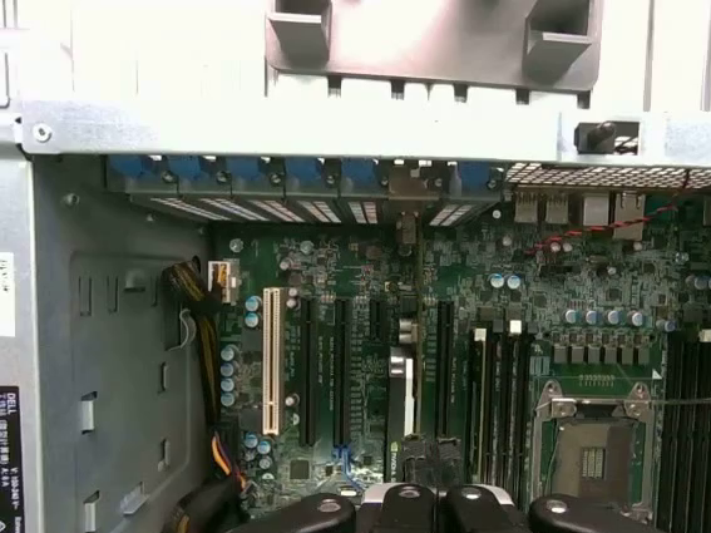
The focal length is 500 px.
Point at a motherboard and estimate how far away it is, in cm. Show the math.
Pixel: (489, 350)
Edge pixels: (220, 351), (671, 356)
Size in pixels = √((671 − 220)² + (356 − 351)²) = 451 px
True size ≈ 27.4 cm
Depth = focal length × true size / size in pixels = 500 × 27.4 / 451 = 30.4 cm
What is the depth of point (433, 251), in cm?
29.6
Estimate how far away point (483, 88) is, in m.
0.309
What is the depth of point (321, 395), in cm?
29.9
